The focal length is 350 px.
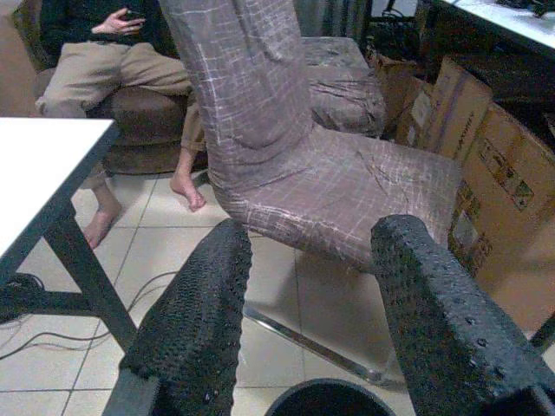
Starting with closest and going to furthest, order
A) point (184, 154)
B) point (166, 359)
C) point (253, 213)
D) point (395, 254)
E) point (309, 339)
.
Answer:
1. point (166, 359)
2. point (395, 254)
3. point (253, 213)
4. point (309, 339)
5. point (184, 154)

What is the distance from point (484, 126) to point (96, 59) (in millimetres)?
1088

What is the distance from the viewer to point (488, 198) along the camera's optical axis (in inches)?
31.82

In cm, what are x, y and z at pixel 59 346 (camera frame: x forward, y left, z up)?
(85.3, 54.3, -34.5)

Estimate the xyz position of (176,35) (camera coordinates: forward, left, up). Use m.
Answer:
(0.546, 0.164, 0.264)

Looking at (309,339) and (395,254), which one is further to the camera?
(309,339)

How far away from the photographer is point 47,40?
113.9cm

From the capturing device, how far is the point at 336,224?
2.052 ft

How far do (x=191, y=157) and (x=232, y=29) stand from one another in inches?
24.56

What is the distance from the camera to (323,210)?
655 mm

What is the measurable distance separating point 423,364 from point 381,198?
634 millimetres

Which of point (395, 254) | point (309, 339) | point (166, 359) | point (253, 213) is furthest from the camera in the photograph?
point (309, 339)

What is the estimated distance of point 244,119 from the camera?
2.147ft

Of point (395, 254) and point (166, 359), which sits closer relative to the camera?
point (166, 359)

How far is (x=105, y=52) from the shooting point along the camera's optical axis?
107.7 cm

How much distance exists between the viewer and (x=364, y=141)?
0.836m

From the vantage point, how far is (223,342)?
66mm

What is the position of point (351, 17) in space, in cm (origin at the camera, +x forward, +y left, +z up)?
(147.8, -29.2, 78.7)

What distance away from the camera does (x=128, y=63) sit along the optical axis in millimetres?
1081

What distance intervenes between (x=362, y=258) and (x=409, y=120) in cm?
80.1

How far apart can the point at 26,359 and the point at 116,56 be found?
34.08 inches

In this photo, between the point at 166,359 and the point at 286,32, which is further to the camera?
the point at 286,32
